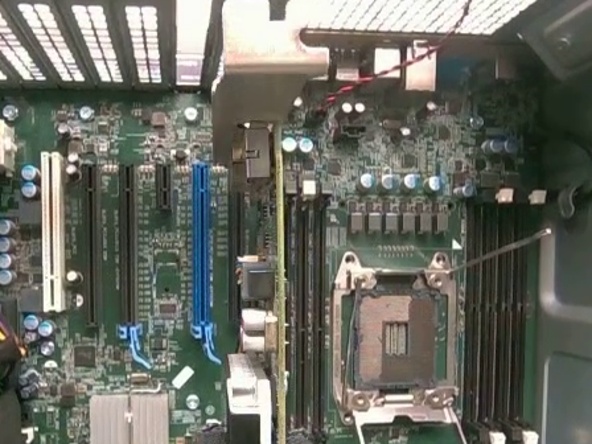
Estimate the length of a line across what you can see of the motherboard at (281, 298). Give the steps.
Real size ~ 31.6 cm
Edges: (0, 297), (533, 300)
Apparent size = sqrt((533 - 0)**2 + (300 - 297)**2) = 533 px
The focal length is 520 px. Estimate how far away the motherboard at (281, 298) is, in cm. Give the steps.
Depth = focal length * real size / apparent size = 520 * 31.6 / 533 = 30.8 cm
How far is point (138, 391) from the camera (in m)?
0.297
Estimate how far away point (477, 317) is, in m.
0.311
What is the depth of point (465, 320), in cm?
31.3
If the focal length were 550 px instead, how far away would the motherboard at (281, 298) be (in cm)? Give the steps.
Depth = focal length * real size / apparent size = 550 * 31.6 / 533 = 32.6 cm
